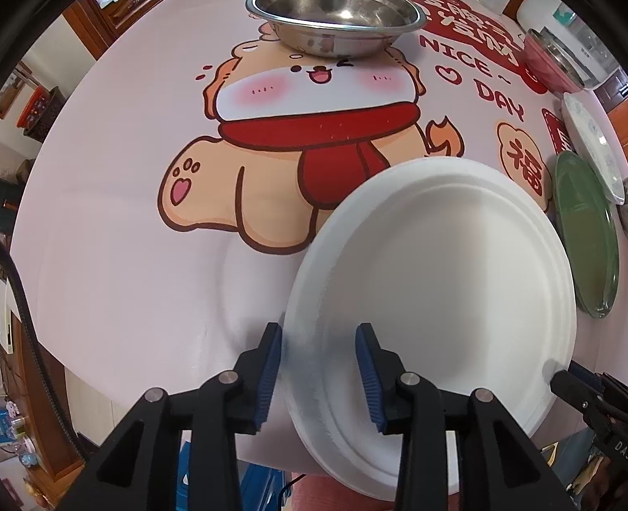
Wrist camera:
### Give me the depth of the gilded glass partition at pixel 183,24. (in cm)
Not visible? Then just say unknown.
unknown

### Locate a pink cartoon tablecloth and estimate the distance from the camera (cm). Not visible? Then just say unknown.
111,244, 13.9 cm

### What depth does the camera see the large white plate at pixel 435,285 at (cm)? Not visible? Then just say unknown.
13.4

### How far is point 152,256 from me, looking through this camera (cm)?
13.8

